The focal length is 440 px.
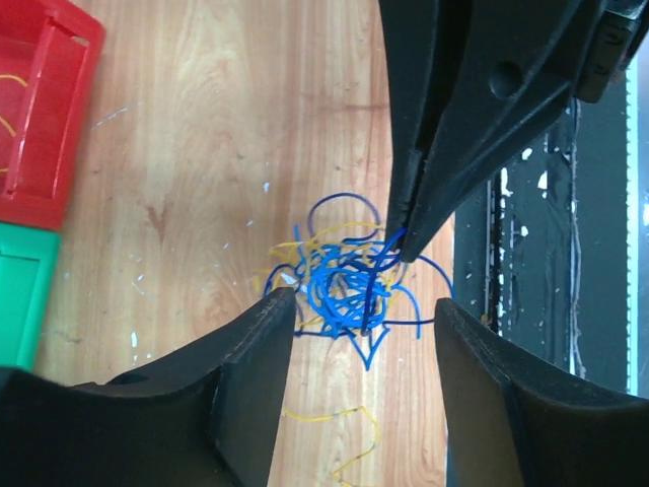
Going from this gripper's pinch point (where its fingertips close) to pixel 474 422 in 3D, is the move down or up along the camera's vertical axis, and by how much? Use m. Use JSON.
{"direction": "down", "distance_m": 0.018}

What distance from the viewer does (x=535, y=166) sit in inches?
13.06

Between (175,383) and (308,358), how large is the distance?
0.744 ft

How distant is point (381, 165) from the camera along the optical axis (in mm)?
311

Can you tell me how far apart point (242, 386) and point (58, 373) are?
9.07 inches

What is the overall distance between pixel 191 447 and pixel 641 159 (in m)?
0.414

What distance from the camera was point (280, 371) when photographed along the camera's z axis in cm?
13.1

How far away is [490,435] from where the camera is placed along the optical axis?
78 mm

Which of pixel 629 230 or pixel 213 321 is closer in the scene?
pixel 213 321

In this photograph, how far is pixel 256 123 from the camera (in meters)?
0.299

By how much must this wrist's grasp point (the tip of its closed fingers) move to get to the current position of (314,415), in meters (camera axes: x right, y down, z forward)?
(-0.020, 0.095, 0.144)

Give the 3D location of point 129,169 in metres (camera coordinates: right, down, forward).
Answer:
(-0.121, -0.046, 0.284)

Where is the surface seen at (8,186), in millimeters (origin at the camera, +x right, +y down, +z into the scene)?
(-155, -28, 230)

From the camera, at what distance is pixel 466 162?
0.398 ft

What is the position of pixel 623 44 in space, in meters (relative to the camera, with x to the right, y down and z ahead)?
(0.078, -0.052, 0.106)

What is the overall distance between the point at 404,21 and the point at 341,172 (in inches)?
7.85

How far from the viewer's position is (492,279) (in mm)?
324

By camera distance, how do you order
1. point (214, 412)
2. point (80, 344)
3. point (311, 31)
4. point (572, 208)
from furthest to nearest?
point (572, 208) → point (311, 31) → point (80, 344) → point (214, 412)

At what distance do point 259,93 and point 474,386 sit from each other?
25.8 centimetres

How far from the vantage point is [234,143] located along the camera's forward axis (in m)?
0.295

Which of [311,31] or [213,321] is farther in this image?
[311,31]

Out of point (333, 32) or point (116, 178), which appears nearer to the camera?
point (116, 178)

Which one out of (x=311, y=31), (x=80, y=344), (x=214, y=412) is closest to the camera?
(x=214, y=412)

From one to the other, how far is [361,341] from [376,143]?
13.9 centimetres

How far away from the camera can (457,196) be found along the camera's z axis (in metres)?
0.152

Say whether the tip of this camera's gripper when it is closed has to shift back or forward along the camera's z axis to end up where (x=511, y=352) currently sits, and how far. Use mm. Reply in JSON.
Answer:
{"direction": "back", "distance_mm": 57}

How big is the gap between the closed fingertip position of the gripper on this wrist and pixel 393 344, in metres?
0.168
